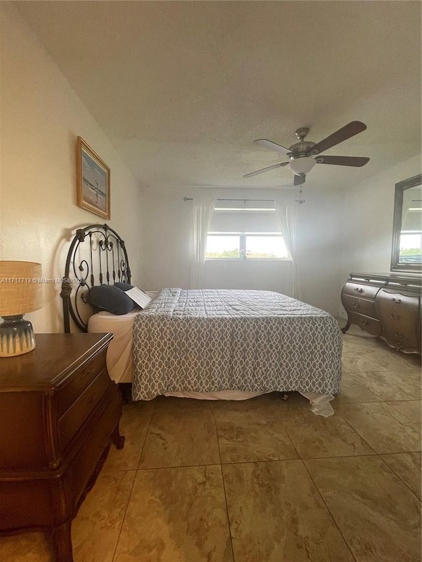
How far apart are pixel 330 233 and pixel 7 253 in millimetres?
4754

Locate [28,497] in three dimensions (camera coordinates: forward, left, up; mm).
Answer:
(833, 660, -780)

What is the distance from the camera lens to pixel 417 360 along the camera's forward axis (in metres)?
2.71

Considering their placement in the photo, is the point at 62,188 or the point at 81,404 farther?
the point at 62,188

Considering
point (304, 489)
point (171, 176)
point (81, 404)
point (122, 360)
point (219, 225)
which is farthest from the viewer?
point (219, 225)

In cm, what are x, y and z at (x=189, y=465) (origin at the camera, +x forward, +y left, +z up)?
(135, 13, -108)

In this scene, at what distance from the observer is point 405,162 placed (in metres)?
3.12

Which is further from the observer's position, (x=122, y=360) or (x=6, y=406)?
(x=122, y=360)

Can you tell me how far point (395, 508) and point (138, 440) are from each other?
1.44 meters

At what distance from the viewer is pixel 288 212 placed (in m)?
4.29

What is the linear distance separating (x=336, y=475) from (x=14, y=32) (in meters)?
2.99

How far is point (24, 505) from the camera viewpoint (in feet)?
2.75

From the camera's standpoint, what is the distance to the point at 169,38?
1.41 meters

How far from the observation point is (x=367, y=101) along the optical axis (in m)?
1.94

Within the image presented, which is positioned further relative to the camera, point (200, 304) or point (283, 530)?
point (200, 304)

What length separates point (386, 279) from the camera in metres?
2.85

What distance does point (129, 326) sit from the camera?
183 cm

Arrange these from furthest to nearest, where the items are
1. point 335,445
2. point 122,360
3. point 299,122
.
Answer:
point 299,122 > point 122,360 > point 335,445

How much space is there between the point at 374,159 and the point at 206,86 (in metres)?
2.57

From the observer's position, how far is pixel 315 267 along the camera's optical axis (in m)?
4.51

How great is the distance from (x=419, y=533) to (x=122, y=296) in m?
2.20

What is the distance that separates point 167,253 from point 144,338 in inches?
105

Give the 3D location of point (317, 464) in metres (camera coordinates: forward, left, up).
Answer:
(1.36, -0.63, -1.08)
